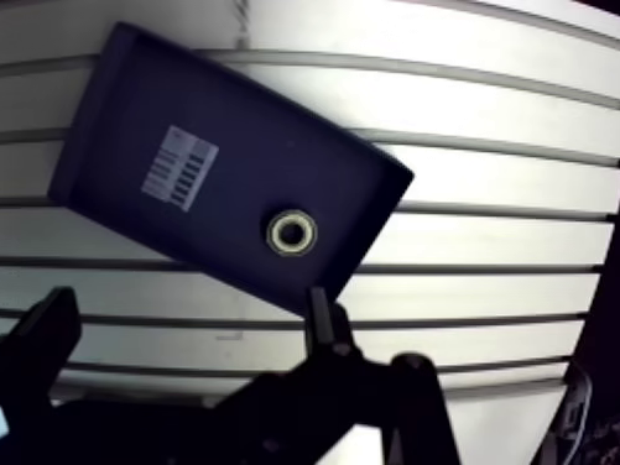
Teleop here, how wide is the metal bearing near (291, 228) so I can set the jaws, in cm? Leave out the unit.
3.3
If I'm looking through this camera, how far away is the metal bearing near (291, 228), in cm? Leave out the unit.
32.6
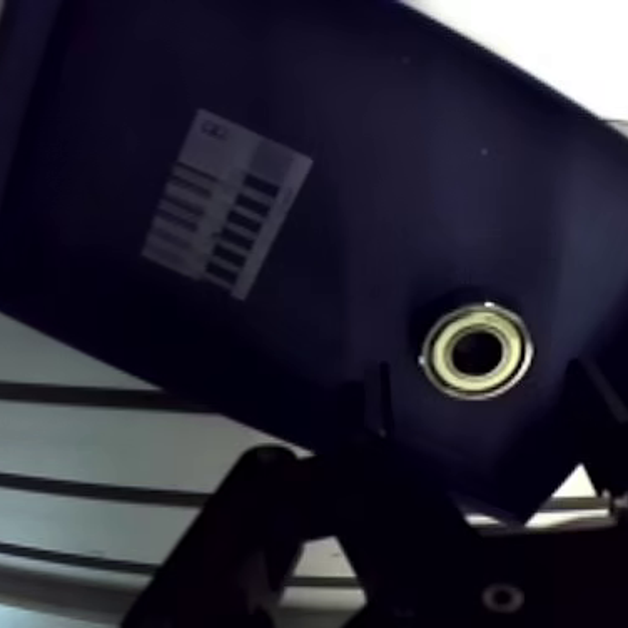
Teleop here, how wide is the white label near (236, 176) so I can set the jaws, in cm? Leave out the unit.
3.6
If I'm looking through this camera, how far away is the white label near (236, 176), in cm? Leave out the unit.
17.8
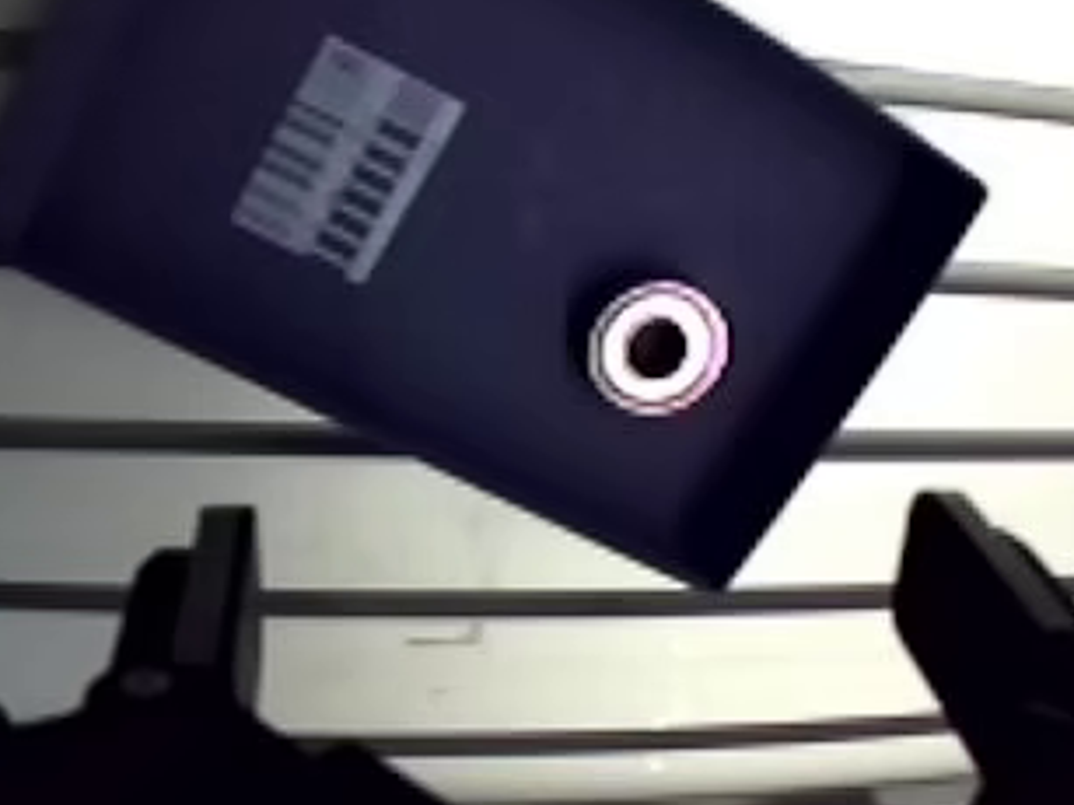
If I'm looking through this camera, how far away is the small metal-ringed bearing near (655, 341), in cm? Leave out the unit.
32.8
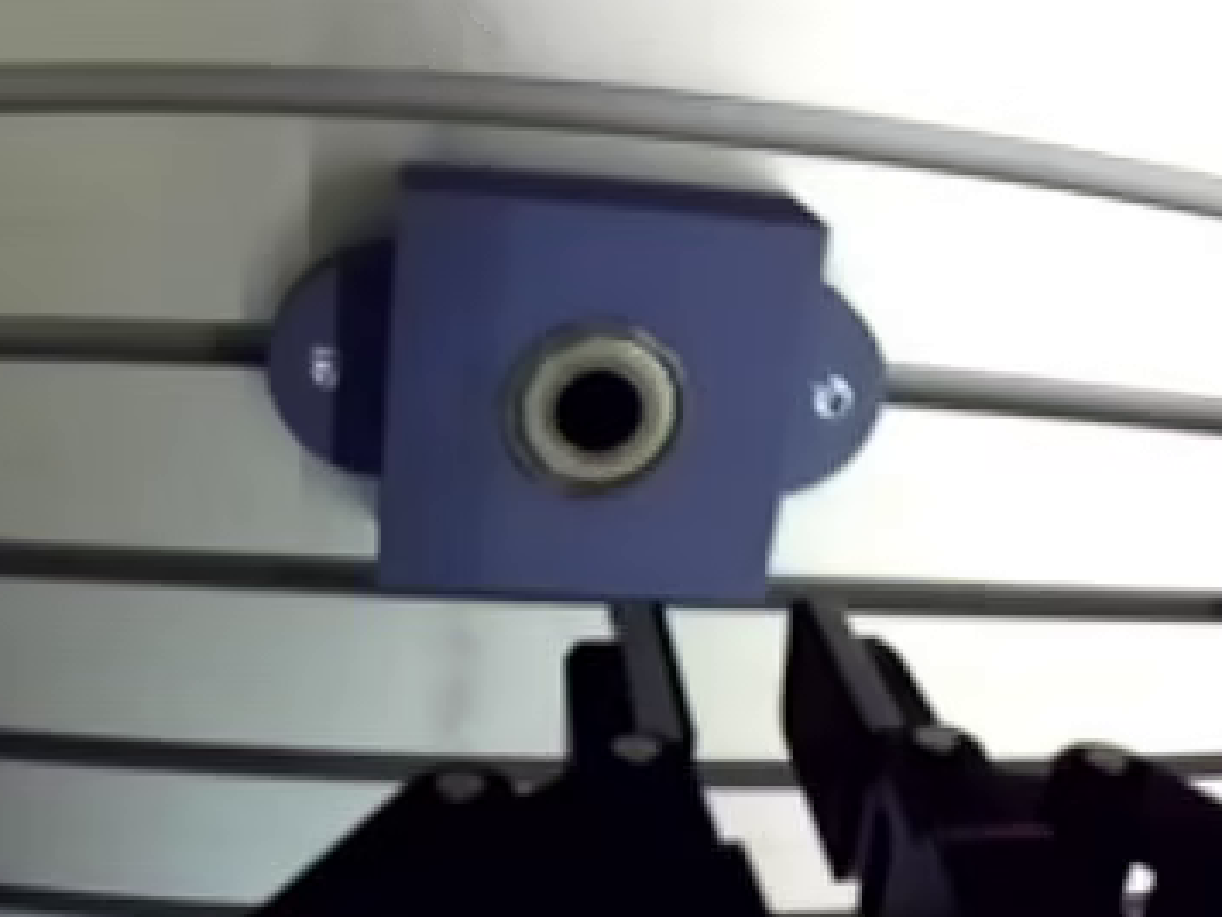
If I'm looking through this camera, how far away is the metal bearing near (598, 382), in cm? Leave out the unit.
23.3
